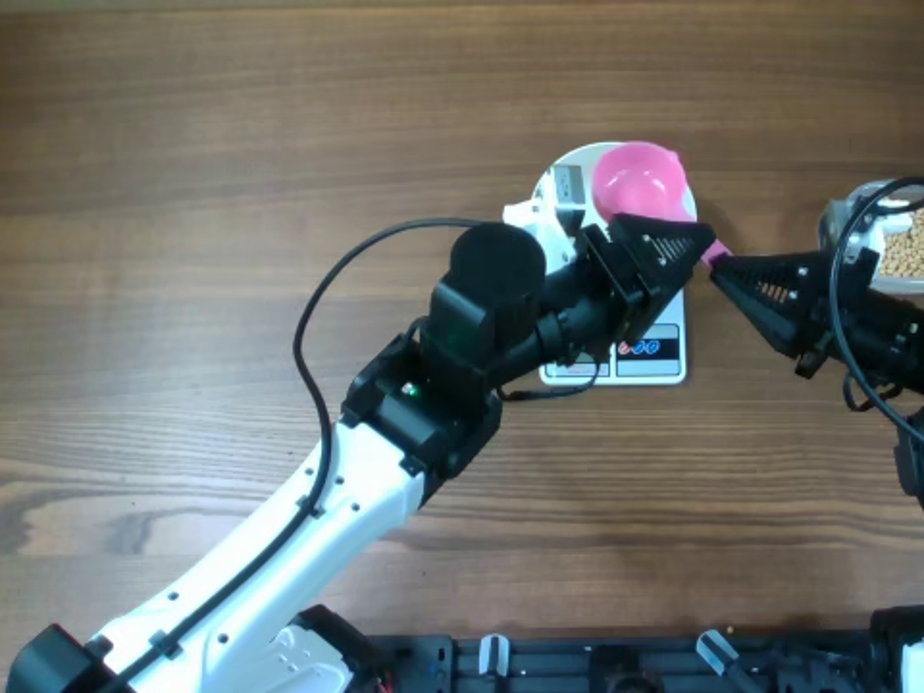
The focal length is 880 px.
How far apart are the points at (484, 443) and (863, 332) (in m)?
0.273
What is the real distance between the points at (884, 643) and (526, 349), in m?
0.387
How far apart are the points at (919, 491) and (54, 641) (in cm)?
51.3
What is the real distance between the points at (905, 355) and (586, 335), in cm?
22.2
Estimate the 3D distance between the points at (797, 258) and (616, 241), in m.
0.136
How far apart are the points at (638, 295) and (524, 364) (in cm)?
8.7
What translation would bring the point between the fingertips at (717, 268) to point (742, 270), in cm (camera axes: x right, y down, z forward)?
1.7, 0.2, -0.6
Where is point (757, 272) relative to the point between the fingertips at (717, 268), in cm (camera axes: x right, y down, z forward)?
2.9, 0.3, -0.4
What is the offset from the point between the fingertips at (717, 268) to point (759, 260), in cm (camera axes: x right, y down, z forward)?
3.0, -0.5, -0.8
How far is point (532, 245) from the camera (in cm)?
51.5
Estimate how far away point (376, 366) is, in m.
0.551
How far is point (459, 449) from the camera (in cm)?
53.1
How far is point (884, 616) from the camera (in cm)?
70.6
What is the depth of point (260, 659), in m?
0.602
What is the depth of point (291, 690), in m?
0.594
